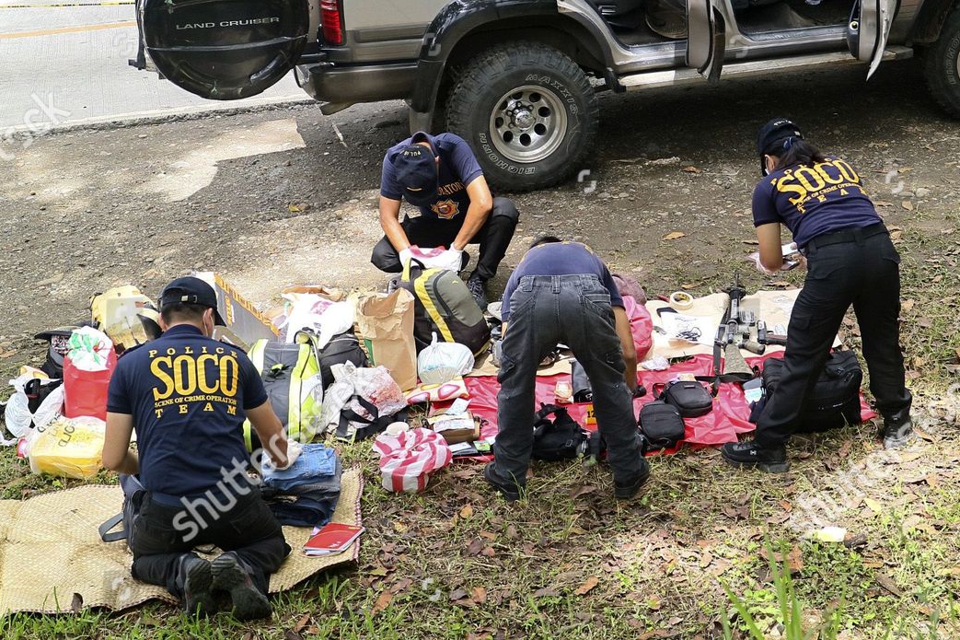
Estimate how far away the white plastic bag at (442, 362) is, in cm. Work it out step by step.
Edge pixels: (417, 362), (474, 362)
Real size ≈ 26.3 cm
Apparent size = 474 - 417 = 57 px
Focal length ≈ 1280 px
Depth = focal length * real size / apparent size = 1280 * 26.3 / 57 = 590.6 cm
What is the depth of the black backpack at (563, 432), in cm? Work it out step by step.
Edge pixels: (553, 404), (553, 461)
Real size ≈ 24.0 cm
Apparent size = 461 - 404 = 57 px
Depth = focal length * real size / apparent size = 1280 * 24.0 / 57 = 538.9 cm
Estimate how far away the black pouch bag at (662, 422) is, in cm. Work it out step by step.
Edge pixels: (661, 399), (661, 450)
Real size ≈ 21.0 cm
Apparent size = 450 - 399 = 51 px
Depth = focal length * real size / apparent size = 1280 * 21.0 / 51 = 527.1 cm
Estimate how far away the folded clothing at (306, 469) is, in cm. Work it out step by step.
Edge pixels: (260, 471), (341, 466)
Real size ≈ 31.6 cm
Apparent size = sqrt((341 - 260)^2 + (471 - 466)^2) = 81 px
Depth = focal length * real size / apparent size = 1280 * 31.6 / 81 = 499.4 cm
